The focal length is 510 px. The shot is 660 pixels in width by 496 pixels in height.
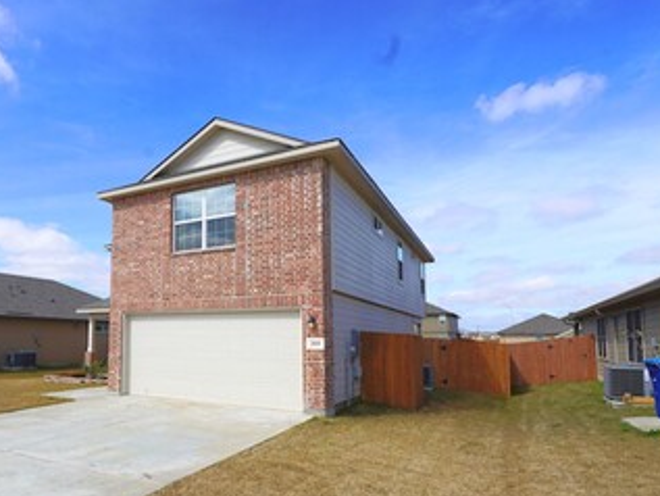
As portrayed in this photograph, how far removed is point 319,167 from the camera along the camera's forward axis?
1145 cm

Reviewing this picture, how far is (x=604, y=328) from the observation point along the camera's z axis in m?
24.9

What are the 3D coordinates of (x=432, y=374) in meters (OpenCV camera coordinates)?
(3.09, 4.29, 17.97)

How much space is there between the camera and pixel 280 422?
9.71 meters

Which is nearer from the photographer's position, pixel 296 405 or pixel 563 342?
pixel 296 405

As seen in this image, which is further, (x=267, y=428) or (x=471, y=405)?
(x=471, y=405)

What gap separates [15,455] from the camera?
606 cm

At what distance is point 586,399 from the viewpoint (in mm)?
16665

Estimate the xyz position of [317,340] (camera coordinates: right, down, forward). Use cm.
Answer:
(-38, 198, 1078)

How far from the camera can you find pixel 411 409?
12536mm

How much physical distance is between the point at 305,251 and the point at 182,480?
6.34 metres

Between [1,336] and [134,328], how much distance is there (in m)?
14.8

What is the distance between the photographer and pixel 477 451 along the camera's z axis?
28.3ft

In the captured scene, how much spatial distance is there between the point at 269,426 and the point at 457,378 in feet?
36.4

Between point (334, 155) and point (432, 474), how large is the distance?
6.94 meters

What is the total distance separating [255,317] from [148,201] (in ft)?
14.7

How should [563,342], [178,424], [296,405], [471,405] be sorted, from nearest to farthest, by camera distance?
1. [178,424]
2. [296,405]
3. [471,405]
4. [563,342]

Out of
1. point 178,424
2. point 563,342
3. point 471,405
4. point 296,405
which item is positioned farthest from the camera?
point 563,342

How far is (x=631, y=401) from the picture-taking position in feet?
48.7

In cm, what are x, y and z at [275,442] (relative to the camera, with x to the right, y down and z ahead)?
(-92, 316, 795)

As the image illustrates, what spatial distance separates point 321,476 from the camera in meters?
6.32

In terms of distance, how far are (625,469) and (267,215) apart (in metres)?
7.57

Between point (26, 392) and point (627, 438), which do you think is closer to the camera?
point (627, 438)
